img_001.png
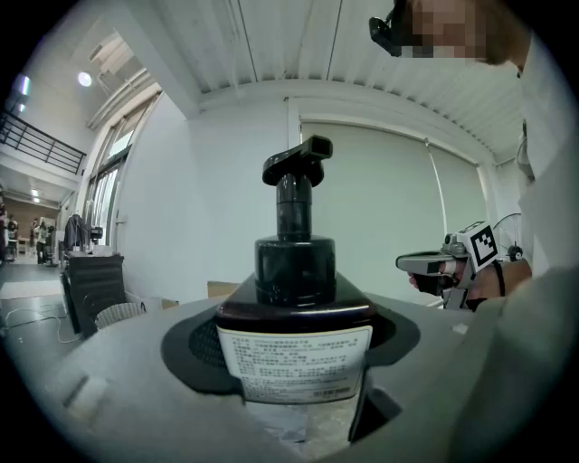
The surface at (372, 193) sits 110.5 cm from the camera.
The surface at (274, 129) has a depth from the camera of 103.2 cm.
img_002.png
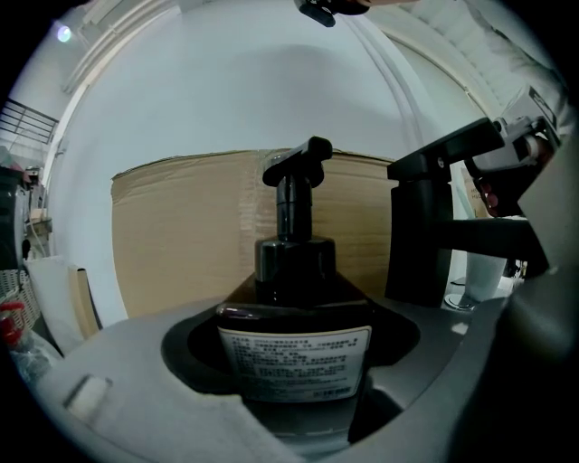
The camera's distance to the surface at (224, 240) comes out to 14.9 cm.
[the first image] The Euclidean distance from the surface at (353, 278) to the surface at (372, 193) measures 77.0 cm.
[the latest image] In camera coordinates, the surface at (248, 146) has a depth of 18.6 cm.
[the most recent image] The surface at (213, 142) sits 18.8 cm from the camera.
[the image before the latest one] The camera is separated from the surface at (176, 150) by 104.7 cm.
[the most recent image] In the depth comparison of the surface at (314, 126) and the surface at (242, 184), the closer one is the surface at (242, 184).
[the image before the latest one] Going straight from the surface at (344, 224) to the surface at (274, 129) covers 102.1 cm.
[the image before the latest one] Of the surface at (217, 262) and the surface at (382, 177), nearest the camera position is the surface at (217, 262).
